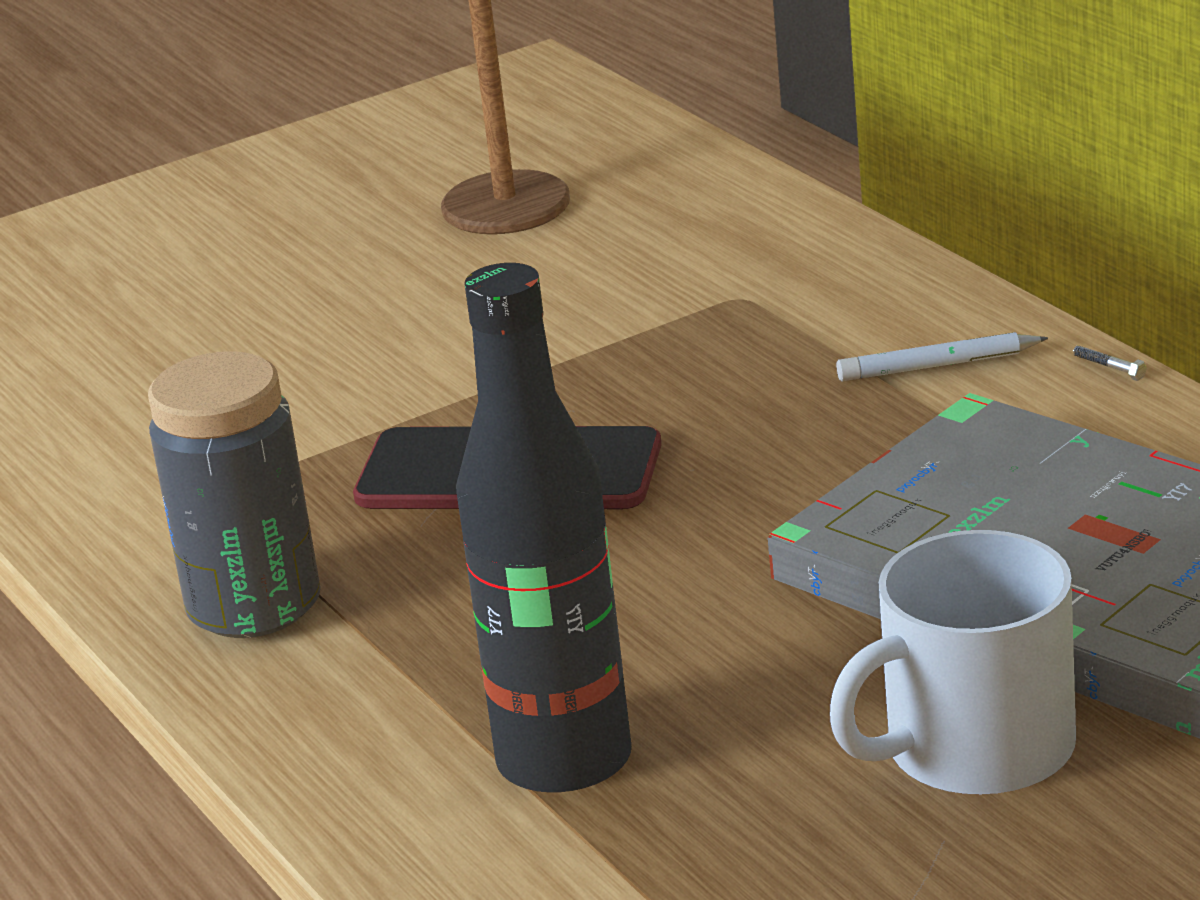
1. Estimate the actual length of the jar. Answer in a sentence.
My estimate is 0.13 metres.
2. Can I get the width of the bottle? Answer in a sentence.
It measures about 0.06 metres.
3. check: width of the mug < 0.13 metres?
yes
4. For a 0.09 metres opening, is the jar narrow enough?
yes
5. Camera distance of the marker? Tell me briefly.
Maybe 1.59 metres.
